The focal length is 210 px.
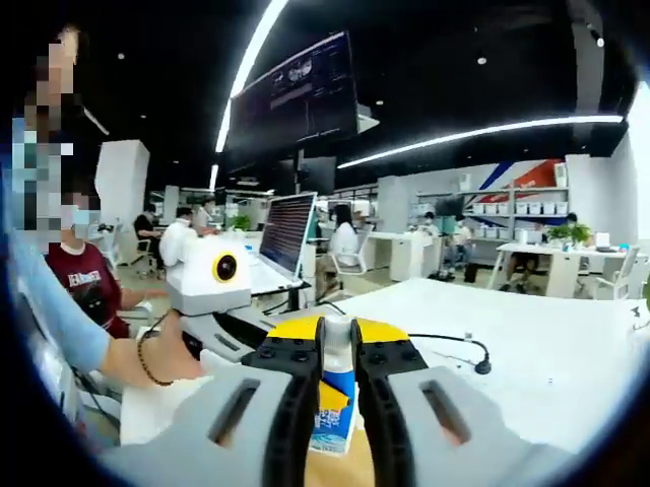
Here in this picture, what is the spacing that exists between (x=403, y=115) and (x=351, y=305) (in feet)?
11.540

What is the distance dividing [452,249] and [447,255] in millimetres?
163

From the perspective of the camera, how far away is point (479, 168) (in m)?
4.339

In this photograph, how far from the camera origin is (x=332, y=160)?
2.147 m

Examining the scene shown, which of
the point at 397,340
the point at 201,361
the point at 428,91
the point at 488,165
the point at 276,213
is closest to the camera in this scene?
the point at 397,340

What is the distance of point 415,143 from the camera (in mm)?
3936

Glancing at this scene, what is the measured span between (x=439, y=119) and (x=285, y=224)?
11.986 feet

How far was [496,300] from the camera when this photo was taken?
0.629 meters

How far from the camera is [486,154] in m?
4.020

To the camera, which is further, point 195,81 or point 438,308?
point 195,81

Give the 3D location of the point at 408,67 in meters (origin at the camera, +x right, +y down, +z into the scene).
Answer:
(0.922, -1.990, 2.022)

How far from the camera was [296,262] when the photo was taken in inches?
22.54

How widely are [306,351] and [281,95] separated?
0.744m

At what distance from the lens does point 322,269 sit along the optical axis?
2.594 meters

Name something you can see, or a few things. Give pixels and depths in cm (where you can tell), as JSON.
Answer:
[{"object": "cable", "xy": [443, 337]}, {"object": "open laptop", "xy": [284, 239], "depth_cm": 66.6}]

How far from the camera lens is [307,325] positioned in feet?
0.320

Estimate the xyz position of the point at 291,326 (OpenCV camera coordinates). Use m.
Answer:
(-0.021, 0.048, 0.096)

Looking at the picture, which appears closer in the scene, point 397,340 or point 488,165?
point 397,340
